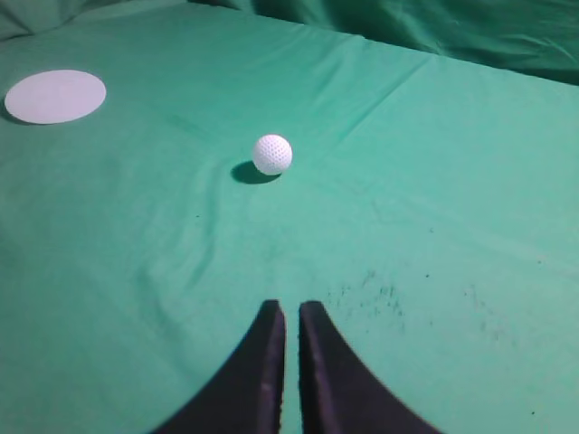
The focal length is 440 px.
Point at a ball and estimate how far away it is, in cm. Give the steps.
Location: (272, 153)
Opposite edges: (272, 134), (272, 175)
Span in the image = 175 - 134 = 41 px
True span ~ 4.1 cm
Depth = focal length * true span / span in the image = 440 * 4.1 / 41 = 44.0 cm
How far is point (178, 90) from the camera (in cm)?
59.7
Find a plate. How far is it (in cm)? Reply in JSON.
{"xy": [54, 96], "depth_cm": 56.7}
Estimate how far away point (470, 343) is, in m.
0.305
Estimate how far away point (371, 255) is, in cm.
36.8
